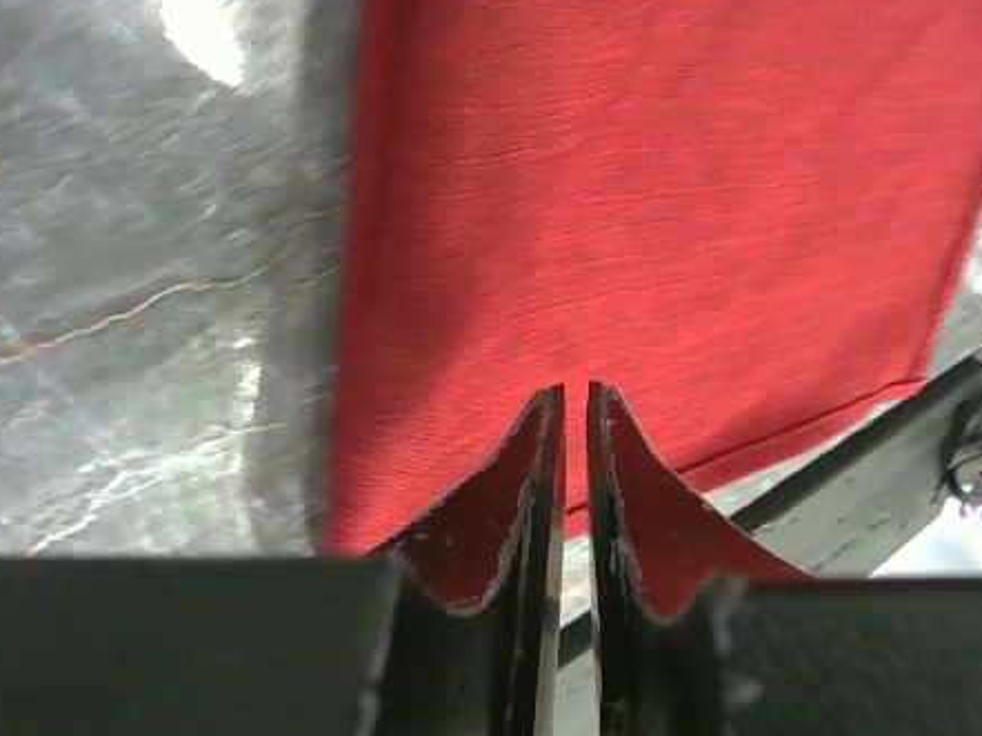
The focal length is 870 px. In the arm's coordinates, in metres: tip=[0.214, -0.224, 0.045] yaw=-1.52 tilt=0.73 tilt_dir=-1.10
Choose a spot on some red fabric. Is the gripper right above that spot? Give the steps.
Red fabric: pixel (716, 25)
Where the gripper would land: (463, 315)
Error right in the picture ≈ 0.066 m
Error up in the picture ≈ 0.044 m
Picture right, in the arm's axes = (cos(yaw), sin(yaw)) = (cos(-1.52), sin(-1.52)) = (0.051, -0.999)
Picture up, in the arm's axes = (-sin(yaw), cos(yaw)) = (0.999, 0.051)
Move = error right × picture right + error up × picture up = 0.066 × (0.051, -0.999) + 0.044 × (0.999, 0.051) = (0.047, -0.064) m
New position = tip + move = (0.214, -0.224) + (0.047, -0.064) = (0.261, -0.288) m
Distance to move = √(0.047² + (-0.064)²) = 0.079 m
Lined up (within 0.02 m)? 0.079 ≥ 0.02, so no
